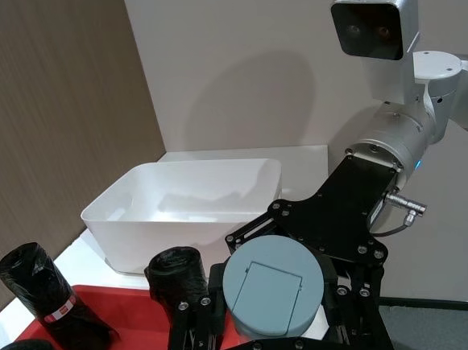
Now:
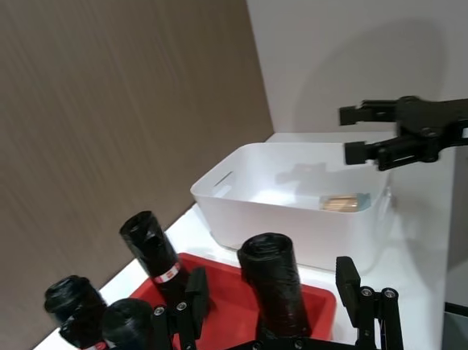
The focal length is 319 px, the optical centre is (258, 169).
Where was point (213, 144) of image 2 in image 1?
[101, 166]
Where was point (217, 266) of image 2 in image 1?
[119, 292]
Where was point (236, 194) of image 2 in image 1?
[131, 215]
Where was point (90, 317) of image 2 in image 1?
out of view
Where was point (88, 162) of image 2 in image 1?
out of view
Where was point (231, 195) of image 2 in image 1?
[126, 217]
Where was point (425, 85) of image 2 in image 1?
[300, 106]
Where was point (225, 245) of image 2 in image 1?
[123, 270]
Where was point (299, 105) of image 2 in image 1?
[189, 123]
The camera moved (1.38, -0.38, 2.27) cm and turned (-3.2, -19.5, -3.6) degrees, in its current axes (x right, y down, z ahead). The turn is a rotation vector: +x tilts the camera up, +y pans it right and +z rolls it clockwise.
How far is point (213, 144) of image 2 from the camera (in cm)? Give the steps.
Same point in image 1: (101, 166)
Lens distortion: small
Without the rotation = (101, 166) rotated by (3.2, 19.5, 3.6) degrees = (221, 143)
Parallax in x = 221 - 213 = 8 px, too small to triangulate
Depth ≈ 76.0 cm
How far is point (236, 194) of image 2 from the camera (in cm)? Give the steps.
Same point in image 1: (131, 215)
Lens distortion: small
Without the rotation = (131, 215) rotated by (3.2, 19.5, 3.6) degrees = (244, 190)
Parallax in x = 244 - 236 = 8 px, too small to triangulate
Depth ≈ 62.4 cm
